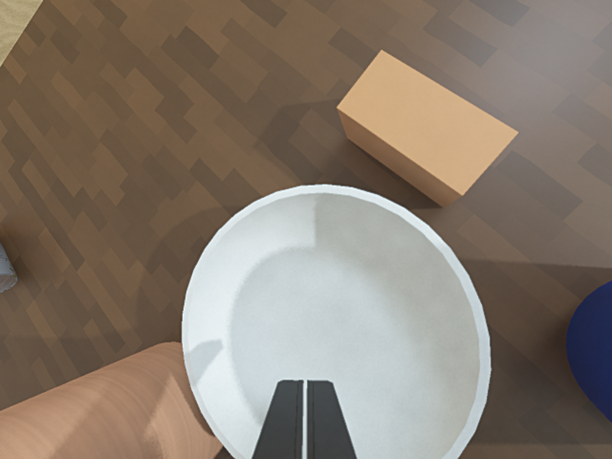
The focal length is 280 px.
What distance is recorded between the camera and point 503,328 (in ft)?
0.393

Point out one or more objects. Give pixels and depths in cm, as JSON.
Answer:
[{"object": "bowl", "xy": [338, 323], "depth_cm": 13.5}, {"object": "block", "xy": [421, 129], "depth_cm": 10.3}]

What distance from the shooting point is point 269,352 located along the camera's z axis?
141 millimetres

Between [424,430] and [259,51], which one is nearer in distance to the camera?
[424,430]

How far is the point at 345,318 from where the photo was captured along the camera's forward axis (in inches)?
5.27

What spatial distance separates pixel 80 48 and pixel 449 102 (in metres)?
0.246

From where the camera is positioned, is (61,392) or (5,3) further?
(5,3)

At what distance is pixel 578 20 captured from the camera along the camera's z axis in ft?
0.392

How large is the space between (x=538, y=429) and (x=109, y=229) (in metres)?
0.245

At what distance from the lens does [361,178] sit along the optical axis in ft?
0.459

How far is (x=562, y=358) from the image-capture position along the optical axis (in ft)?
0.373

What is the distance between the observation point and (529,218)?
12.0 centimetres

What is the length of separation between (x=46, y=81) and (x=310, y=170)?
0.215 metres

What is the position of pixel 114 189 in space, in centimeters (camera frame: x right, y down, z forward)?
(-12.4, -2.6, 18.3)

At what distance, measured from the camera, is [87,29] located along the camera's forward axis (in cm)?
19.8

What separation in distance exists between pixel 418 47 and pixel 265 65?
8.0 cm

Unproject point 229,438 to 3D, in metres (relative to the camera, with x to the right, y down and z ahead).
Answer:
(-0.031, 0.083, 0.112)

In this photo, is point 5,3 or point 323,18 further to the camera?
point 5,3
